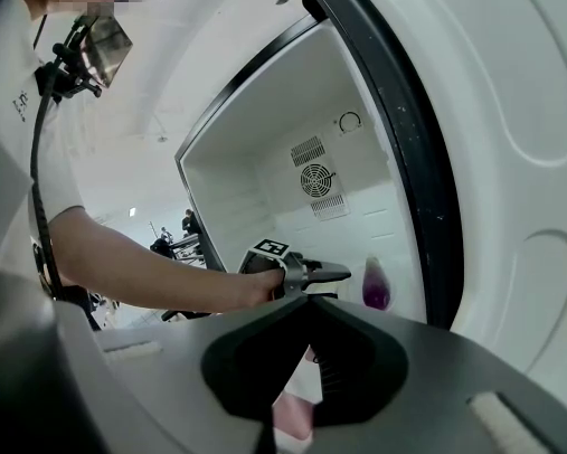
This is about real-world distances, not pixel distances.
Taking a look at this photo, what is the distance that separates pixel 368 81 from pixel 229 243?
404 millimetres

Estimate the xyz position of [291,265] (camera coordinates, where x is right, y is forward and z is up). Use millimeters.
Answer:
(12, 276, -64)

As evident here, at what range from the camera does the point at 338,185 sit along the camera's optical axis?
0.37 m

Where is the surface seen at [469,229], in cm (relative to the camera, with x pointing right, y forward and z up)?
(9.8, 5.8, -0.3)

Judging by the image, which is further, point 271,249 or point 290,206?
point 290,206

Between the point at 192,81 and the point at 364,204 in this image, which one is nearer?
the point at 364,204

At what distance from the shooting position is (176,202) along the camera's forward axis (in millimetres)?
4190

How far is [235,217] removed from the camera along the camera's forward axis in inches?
16.94

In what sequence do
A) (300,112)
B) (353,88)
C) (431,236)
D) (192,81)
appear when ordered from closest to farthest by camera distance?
(431,236)
(353,88)
(300,112)
(192,81)

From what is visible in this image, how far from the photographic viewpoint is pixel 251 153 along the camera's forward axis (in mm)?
446

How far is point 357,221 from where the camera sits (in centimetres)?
38.2

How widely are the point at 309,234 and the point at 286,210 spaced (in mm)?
93

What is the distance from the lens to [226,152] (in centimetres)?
37.5

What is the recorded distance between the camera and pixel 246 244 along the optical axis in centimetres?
44.5

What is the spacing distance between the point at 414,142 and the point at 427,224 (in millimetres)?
52

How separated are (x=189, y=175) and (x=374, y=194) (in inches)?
16.19

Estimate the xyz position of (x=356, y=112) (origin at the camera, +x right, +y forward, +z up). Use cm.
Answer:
(14.3, 28.3, 23.7)

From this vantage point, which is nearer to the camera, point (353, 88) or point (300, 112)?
point (353, 88)

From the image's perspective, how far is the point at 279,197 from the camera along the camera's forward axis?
19.03 inches

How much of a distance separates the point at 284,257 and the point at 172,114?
164.97 inches

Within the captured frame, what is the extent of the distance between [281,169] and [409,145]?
15.48 inches

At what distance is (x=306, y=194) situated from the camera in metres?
0.43

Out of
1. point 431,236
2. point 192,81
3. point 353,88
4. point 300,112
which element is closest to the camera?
point 431,236
